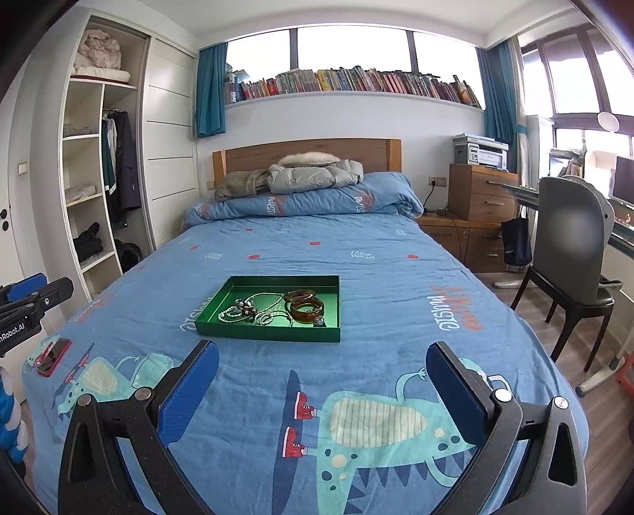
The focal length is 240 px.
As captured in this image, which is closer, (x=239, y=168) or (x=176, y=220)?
(x=176, y=220)

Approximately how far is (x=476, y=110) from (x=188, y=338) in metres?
2.53

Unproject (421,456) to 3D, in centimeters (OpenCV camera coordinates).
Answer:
(12.6, 23.8, 22.6)

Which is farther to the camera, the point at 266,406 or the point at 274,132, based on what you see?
the point at 274,132

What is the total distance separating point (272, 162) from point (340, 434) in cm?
194.8

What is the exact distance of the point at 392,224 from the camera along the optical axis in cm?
129.0

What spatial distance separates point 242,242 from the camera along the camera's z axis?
1.05 m

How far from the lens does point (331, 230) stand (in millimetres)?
1144

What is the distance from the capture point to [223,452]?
24.0cm

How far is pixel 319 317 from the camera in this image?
0.51 m

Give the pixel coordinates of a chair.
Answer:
(571, 258)

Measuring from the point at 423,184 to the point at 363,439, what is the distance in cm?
203.2

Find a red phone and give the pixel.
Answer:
[54,356]

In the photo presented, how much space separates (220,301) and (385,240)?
2.373ft

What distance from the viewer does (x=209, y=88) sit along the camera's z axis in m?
1.55

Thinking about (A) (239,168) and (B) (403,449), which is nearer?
(B) (403,449)

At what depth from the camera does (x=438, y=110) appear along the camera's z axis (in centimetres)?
157.9

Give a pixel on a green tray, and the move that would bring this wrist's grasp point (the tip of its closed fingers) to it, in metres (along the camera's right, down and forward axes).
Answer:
(222,293), offset (-0.260, 0.022, 0.461)

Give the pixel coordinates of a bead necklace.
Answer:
[241, 311]

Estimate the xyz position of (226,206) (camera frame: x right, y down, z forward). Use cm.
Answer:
(-63.5, -42.3, 148.2)

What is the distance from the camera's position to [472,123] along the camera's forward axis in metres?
1.58
